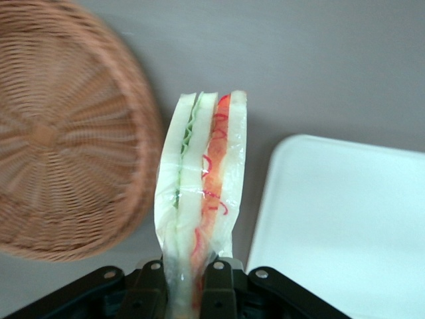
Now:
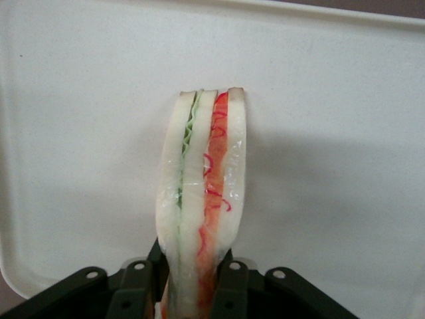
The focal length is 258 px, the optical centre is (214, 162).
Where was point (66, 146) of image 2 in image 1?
[302, 221]
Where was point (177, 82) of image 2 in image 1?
[383, 189]
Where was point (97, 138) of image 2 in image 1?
[323, 217]
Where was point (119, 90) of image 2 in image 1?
[345, 192]
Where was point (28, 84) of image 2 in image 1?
[289, 186]
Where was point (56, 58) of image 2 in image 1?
[311, 173]
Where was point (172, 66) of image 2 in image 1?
[382, 181]
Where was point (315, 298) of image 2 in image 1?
on the gripper
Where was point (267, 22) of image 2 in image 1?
out of view
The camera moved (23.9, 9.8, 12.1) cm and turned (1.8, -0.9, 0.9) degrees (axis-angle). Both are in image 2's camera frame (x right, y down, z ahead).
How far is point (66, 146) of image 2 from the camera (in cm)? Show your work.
Same point in image 1: (302, 221)
Lens distortion: small
Without the rotation = (302, 221) rotated by (-1.8, 0.9, -0.9) degrees = (308, 229)
Shift in x = 308 - 66 = 242 px
Pixels from centre = 308 - 214 = 94 px
Depth = (focal length * move right - pixels from centre * move ahead) / shift = (258 * 23.9 - 94 * 12.1) / 242 = (6166.2 - 1137.4) / 242 = 5028.8 / 242 = 20.8 cm
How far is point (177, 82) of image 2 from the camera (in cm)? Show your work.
Same point in image 1: (383, 189)
Lens distortion: small
Without the rotation = (383, 189) rotated by (-1.8, 0.9, -0.9) degrees = (390, 195)
Shift in x = 390 - 177 = 213 px
Pixels from centre = 390 - 214 = 176 px
Depth = (focal length * move right - pixels from centre * move ahead) / shift = (258 * 23.9 - 176 * 12.1) / 213 = (6166.2 - 2129.6) / 213 = 4036.6 / 213 = 19.0 cm
